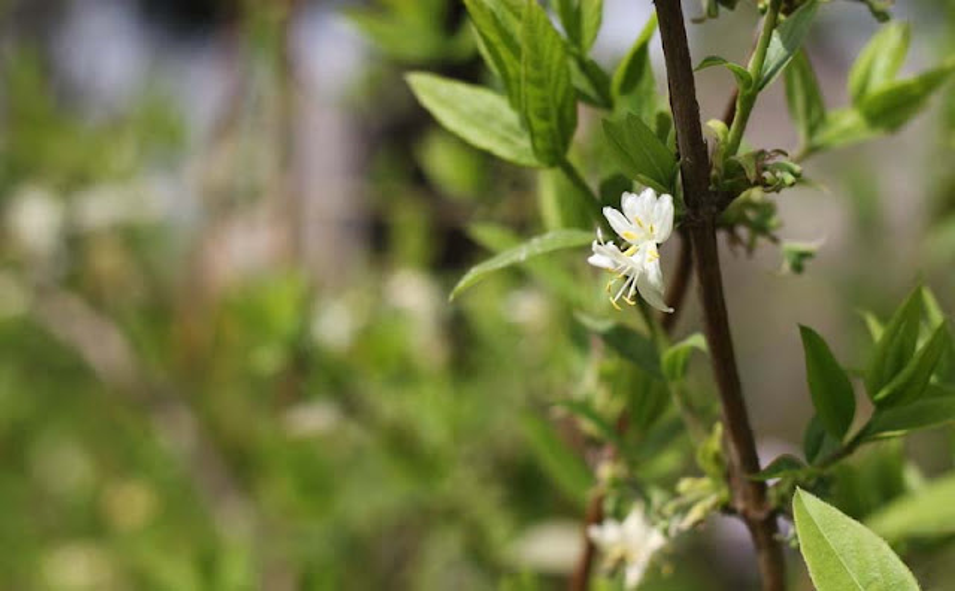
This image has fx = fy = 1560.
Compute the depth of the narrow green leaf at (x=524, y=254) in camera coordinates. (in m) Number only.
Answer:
0.277
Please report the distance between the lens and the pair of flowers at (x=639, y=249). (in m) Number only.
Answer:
0.279
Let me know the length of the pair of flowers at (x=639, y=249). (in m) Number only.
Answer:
0.021
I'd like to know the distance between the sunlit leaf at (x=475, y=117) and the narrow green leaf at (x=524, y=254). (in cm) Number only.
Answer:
4.8
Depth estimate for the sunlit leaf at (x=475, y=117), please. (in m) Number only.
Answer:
0.315
